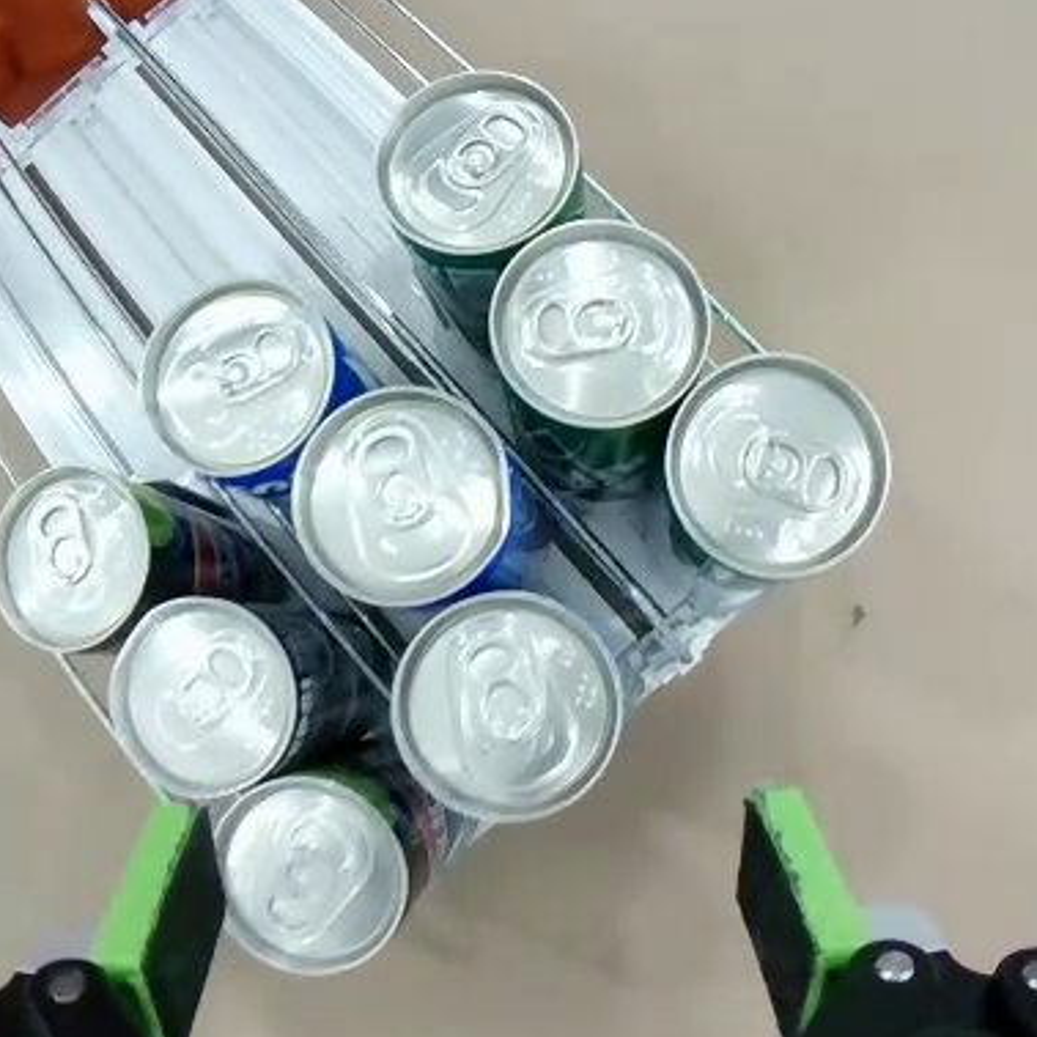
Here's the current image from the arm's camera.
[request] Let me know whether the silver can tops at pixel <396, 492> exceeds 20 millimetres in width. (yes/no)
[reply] yes
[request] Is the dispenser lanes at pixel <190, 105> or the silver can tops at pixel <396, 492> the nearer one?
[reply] silver can tops
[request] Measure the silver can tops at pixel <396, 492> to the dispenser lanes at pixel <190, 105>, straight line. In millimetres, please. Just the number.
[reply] 271
